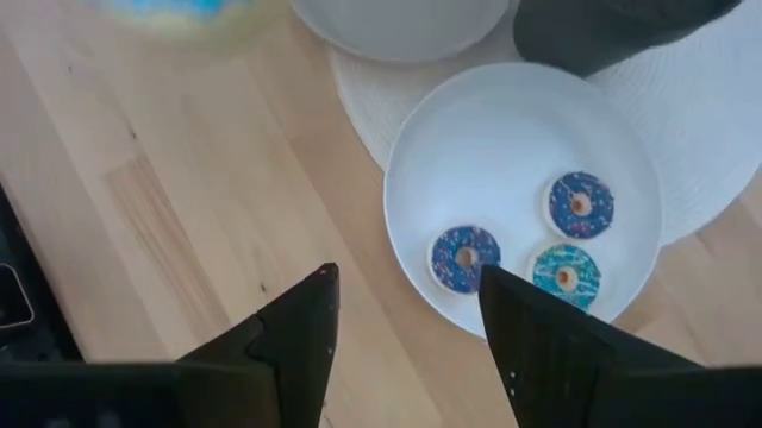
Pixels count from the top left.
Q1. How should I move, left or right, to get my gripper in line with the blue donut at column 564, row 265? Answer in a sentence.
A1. To center on the blue donut at column 564, row 265, the arm must translate right.

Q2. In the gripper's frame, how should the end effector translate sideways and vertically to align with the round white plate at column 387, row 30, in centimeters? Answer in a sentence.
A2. Aligning the claw with the round white plate at column 387, row 30 in the tool frame takes 0.6 cm to the left and 8.4 cm up.

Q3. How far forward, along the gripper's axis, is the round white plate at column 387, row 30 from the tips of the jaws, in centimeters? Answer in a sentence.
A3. Along the gripper's pointing direction, the round white plate at column 387, row 30 lies ahead of the fingertips by 22.9 cm.

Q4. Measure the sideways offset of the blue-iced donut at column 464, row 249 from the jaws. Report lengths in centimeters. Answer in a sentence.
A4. To line the gripper up with the blue-iced donut at column 464, row 249, it needs to move 4.6 cm to the right.

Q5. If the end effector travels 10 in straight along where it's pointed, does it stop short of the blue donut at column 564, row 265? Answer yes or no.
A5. No.

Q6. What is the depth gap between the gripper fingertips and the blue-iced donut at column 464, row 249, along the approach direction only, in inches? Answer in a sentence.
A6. The forward distance from the fingertips along the tool axis to the blue-iced donut at column 464, row 249 is 5.4 in.

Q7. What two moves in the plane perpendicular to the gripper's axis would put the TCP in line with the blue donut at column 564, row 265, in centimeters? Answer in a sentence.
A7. The alignment correction needed for the blue donut at column 564, row 265 in gripper coordinates is 11.3 cm to the right and 6.8 cm down.

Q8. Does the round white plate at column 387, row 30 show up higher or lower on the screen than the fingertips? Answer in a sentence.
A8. The round white plate at column 387, row 30 is higher in the image.

